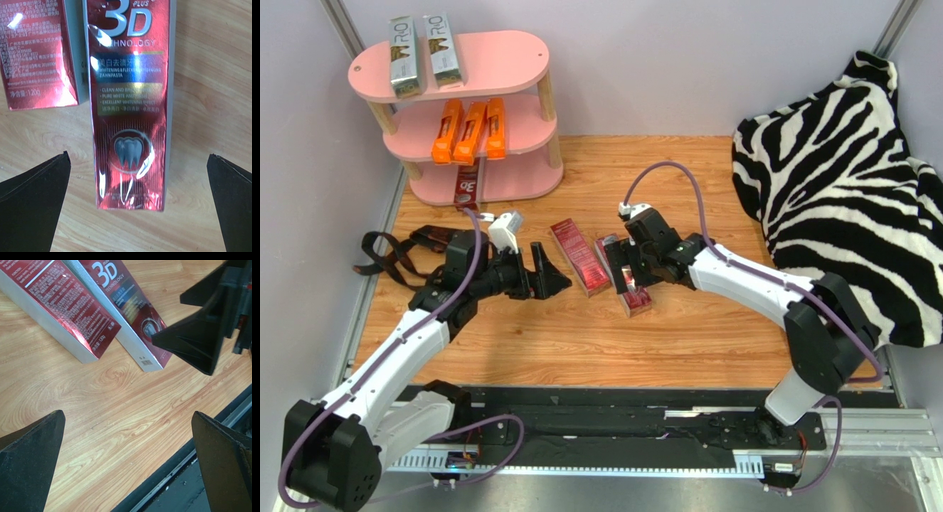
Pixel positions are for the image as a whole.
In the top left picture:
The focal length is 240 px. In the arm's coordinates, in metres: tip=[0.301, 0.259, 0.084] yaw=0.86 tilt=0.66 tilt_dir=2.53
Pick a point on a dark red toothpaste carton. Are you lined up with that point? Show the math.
Dark red toothpaste carton: at (131, 105)
Where the gripper would land, going straight down: (141, 146)
Error right in the picture ~ -0.006 m
Error up in the picture ~ 0.030 m
Picture right, in the arm's axes = (cos(yaw), sin(yaw)) = (cos(0.86), sin(0.86)) = (0.652, 0.758)
Picture up, in the arm's axes = (-sin(yaw), cos(yaw)) = (-0.758, 0.652)
Move = error right * picture right + error up * picture up = -0.006 * (0.652, 0.758) + 0.030 * (-0.758, 0.652) = (-0.027, 0.015) m
Target = tip + move = (0.301, 0.259) + (-0.027, 0.015) = (0.274, 0.274) m
Length of the move = sqrt((-0.027)**2 + 0.015**2) = 0.031 m
Lined up (within 0.02 m)? 0.031 >= 0.02, so no
